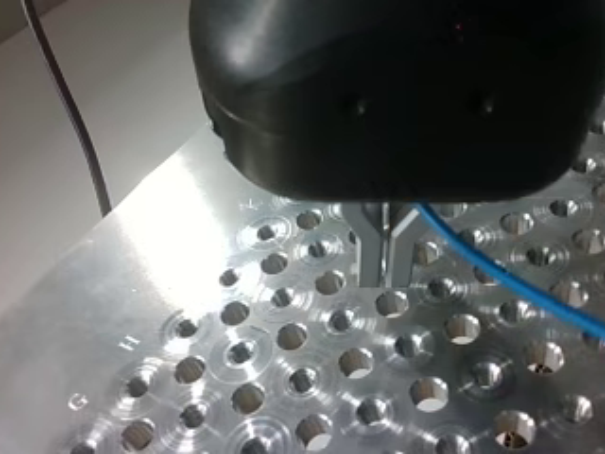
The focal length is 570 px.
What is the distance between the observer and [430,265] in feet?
0.525

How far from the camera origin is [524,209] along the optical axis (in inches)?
6.54

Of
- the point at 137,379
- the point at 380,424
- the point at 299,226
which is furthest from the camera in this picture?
the point at 299,226

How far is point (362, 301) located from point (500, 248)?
0.042 metres

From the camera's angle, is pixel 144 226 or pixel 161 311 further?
pixel 144 226

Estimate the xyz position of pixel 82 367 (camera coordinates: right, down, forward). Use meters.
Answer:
(-0.061, 0.039, 0.164)

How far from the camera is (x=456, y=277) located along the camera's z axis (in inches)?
6.09

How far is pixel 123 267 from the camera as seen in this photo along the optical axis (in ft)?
0.622

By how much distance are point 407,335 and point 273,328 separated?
37mm

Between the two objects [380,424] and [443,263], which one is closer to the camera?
[380,424]

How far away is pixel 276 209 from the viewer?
0.630ft

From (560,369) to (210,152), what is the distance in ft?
0.483

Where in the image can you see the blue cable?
(549, 307)

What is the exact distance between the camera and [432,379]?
136 millimetres

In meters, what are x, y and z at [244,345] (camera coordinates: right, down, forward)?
(-0.016, 0.032, 0.157)

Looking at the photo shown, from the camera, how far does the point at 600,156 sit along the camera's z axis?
17.4 centimetres

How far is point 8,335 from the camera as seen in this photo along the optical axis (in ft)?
0.590

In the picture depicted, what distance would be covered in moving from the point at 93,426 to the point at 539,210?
0.136 metres
